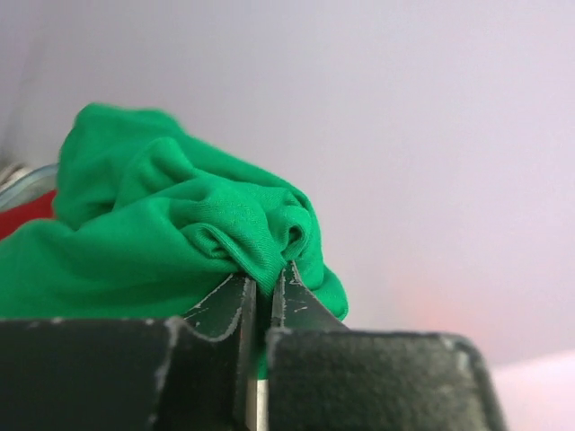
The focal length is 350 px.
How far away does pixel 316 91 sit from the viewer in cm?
42.0

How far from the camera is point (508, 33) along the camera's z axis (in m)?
0.36

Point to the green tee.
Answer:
[172,216]

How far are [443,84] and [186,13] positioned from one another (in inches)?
11.63

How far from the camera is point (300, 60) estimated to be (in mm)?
396

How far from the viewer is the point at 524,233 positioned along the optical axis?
560 millimetres

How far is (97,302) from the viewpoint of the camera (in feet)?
0.48

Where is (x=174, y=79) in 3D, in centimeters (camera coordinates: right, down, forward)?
(-13.6, -16.9, 42.7)

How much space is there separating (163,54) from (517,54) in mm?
390

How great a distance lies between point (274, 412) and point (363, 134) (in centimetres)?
45.6

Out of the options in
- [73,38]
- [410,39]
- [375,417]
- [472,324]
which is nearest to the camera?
[375,417]

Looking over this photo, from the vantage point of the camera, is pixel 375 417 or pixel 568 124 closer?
pixel 375 417

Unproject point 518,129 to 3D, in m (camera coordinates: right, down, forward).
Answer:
(0.289, -0.109, 0.431)

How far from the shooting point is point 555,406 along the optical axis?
2.682ft

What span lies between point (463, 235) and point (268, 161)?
0.34m

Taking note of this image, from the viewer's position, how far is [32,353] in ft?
0.10

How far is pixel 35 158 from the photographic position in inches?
21.36

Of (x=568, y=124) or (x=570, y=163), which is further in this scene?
(x=570, y=163)
